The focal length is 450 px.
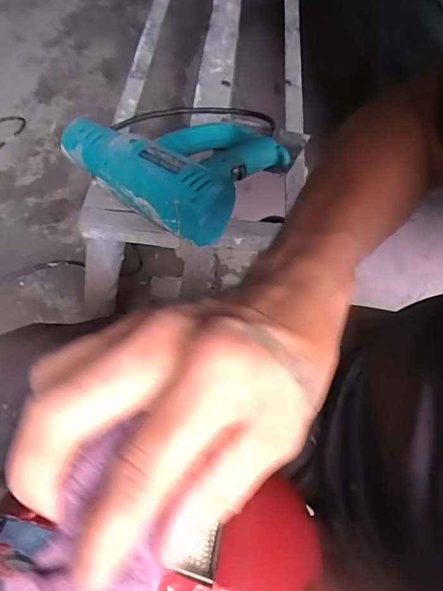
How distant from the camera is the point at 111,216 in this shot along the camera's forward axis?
526 millimetres

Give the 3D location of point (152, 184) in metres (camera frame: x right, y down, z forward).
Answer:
(-0.071, -0.114, 0.465)

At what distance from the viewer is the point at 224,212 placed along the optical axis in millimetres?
474

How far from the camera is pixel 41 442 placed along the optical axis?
0.153 m

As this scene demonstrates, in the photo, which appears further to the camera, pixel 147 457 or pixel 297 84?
pixel 297 84

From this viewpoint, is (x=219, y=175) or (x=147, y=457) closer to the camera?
(x=147, y=457)

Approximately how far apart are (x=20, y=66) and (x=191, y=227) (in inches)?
44.38

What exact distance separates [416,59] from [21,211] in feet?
3.054

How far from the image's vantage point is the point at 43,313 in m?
0.880

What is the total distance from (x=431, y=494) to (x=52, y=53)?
1464 mm

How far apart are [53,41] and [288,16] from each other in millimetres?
864

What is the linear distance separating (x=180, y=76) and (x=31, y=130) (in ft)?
1.361

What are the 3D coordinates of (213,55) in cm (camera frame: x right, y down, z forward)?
(-1.3, -38.3, 71.7)

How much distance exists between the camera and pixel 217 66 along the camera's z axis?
2.311 feet

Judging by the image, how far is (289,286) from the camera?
0.213 m

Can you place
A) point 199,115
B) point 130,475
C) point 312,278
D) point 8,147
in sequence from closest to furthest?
1. point 130,475
2. point 312,278
3. point 199,115
4. point 8,147

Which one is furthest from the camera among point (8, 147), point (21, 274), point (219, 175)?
point (8, 147)

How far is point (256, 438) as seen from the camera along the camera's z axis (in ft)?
0.566

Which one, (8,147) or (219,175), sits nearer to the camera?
(219,175)

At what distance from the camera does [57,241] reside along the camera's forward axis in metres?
0.967

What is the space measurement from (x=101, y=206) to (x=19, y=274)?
1.551ft

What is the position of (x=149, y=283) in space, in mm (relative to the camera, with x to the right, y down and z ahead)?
(-143, -23, 896)

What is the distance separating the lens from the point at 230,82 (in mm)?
680
